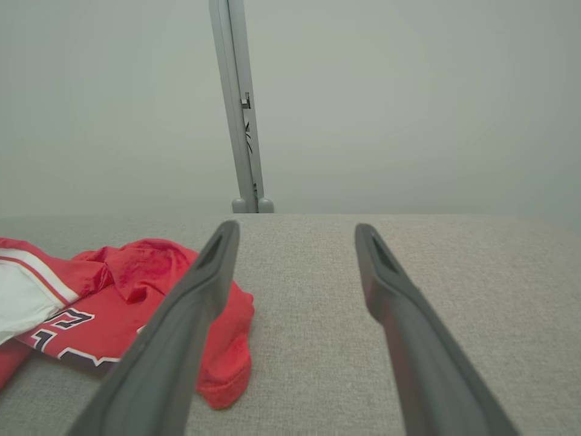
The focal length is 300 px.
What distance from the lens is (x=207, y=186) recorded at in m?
0.77

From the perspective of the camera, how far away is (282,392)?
0.22m

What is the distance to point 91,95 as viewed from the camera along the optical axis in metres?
0.68

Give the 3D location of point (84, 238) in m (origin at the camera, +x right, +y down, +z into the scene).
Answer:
(-0.296, 0.030, 0.424)

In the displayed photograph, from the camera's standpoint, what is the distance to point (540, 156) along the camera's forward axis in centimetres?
61.0

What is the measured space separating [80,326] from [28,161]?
84.0 cm

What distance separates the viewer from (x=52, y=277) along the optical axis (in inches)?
10.59

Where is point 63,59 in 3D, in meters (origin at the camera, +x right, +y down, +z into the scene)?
(-0.510, -0.356, 0.647)

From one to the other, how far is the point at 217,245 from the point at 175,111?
0.68 m

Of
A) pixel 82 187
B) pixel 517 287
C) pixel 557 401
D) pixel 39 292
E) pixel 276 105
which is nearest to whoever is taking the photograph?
pixel 557 401

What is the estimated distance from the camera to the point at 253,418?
0.663 feet

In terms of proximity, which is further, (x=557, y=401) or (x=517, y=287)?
(x=517, y=287)

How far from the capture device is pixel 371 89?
59.6 cm

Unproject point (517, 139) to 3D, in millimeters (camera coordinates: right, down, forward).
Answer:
(484, -168, 601)

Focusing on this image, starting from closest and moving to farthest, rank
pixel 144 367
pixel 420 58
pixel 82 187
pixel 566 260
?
pixel 144 367, pixel 566 260, pixel 420 58, pixel 82 187

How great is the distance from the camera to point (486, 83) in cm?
55.7

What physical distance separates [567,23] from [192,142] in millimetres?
790

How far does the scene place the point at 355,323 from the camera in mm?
262

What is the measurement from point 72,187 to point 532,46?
114.0 centimetres

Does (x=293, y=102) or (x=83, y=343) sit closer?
(x=83, y=343)

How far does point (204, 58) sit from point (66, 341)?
0.58 metres

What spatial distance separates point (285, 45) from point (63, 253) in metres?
0.52

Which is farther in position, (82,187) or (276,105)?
(82,187)
